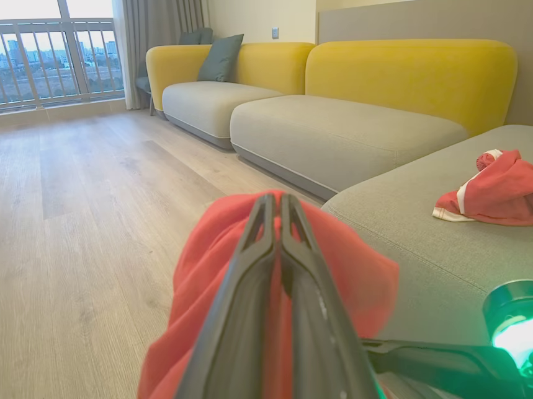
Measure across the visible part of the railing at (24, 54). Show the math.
Actual size ≈ 86.2 cm
Endpoints: (21, 19), (30, 107)
Apparent size = sqrt((30 - 21)^2 + (107 - 19)^2) = 88 px
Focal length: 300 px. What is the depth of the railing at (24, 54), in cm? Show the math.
Distance = focal length * actual size / apparent size = 300 * 86.2 / 88 = 293.9 cm
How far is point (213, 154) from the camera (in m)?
2.023
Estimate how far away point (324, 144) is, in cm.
124.8
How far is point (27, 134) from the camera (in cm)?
259.2
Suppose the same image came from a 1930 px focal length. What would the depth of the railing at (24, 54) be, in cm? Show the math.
Distance = focal length * actual size / apparent size = 1930 * 86.2 / 88 = 1890.5 cm
